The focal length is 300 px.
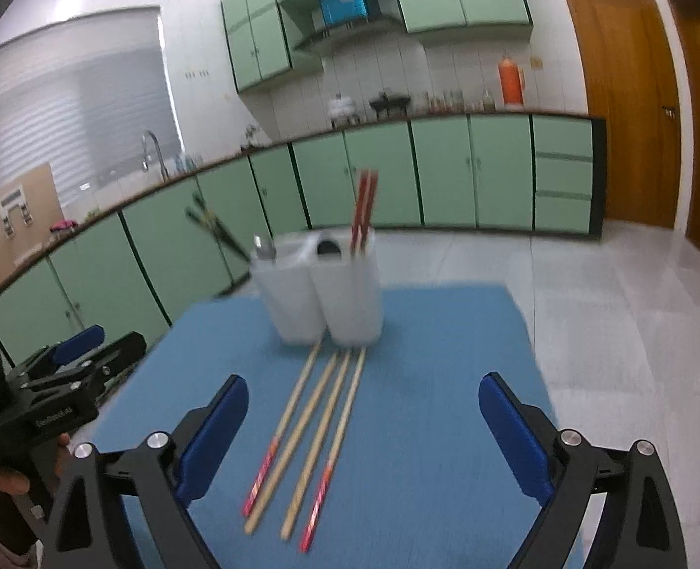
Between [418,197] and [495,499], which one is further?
[418,197]

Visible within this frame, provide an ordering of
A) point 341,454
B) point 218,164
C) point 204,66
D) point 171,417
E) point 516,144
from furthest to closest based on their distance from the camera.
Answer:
1. point 204,66
2. point 218,164
3. point 516,144
4. point 171,417
5. point 341,454

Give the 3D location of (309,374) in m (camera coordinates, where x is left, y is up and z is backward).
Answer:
(0.047, -0.105, -0.341)

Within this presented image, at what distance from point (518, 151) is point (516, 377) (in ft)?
5.31

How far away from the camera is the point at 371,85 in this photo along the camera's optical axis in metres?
2.07

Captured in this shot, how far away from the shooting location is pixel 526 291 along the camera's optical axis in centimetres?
118.5

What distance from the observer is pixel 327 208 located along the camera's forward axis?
227.2 centimetres

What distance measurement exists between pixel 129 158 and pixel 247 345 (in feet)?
6.33

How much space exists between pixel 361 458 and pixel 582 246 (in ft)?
6.08

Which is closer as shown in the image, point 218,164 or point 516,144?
point 516,144

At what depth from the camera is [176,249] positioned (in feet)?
4.65

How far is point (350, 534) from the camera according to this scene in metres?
0.17

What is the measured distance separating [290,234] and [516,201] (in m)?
1.59

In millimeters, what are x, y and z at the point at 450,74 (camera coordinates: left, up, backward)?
(-717, 1564, -1746)

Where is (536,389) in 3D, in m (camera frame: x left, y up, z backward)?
(-0.186, -0.105, -0.248)

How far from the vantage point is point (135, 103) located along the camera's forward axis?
140.4cm

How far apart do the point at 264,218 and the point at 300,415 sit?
6.099 feet

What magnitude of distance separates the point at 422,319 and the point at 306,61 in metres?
2.45

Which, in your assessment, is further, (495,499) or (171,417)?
(171,417)

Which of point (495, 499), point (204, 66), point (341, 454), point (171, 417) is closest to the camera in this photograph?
point (495, 499)

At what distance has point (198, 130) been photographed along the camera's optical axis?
1917mm

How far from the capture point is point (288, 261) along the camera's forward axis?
328 mm

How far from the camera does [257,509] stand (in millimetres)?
195
